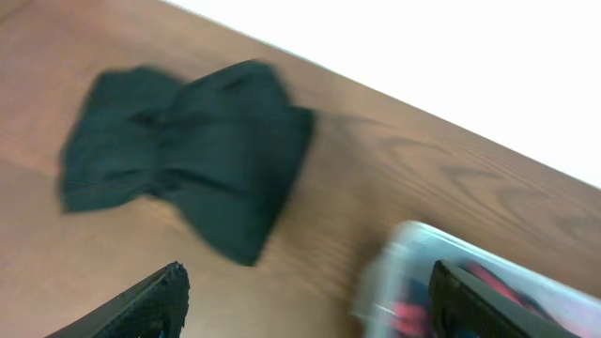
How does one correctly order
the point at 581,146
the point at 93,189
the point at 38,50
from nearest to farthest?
the point at 93,189, the point at 38,50, the point at 581,146

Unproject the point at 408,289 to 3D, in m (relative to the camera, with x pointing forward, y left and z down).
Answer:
(0.295, -0.102, 0.117)

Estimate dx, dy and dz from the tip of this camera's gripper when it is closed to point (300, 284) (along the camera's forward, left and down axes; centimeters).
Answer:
(27.9, 0.1, 10.7)

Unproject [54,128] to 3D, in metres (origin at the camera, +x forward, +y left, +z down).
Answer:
(0.395, 0.325, -0.054)

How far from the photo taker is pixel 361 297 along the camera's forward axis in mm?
380

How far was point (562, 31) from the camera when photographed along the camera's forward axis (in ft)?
1.231

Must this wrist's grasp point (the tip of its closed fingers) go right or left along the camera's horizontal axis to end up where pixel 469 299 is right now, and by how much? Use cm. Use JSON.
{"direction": "right", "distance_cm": 4.2}

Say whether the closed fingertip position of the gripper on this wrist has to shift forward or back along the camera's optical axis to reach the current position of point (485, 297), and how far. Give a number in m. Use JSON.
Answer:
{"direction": "back", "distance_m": 0.026}

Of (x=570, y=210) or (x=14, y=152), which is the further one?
(x=570, y=210)

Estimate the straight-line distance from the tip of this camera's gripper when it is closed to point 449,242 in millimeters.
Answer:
262

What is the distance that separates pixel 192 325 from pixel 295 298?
0.118 meters

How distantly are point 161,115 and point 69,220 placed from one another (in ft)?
0.533

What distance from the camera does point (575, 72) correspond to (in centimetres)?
40.6

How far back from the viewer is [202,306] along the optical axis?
0.344 meters

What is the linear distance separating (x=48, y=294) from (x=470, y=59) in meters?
0.605

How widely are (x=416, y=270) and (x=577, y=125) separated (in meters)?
0.357

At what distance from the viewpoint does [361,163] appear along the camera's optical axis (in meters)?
0.462

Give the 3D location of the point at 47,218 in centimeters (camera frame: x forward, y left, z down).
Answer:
(35.0, 29.6, 5.7)

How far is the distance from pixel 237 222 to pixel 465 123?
42.6 centimetres

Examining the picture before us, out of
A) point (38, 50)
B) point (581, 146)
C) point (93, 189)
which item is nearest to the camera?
point (93, 189)

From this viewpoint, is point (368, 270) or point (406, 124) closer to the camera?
point (368, 270)

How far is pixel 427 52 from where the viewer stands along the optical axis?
454 millimetres

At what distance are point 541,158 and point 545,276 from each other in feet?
0.682

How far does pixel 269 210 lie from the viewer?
1.209 feet

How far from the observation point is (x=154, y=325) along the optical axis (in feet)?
0.258

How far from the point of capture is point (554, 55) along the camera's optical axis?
0.399 m

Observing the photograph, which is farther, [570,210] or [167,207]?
[570,210]
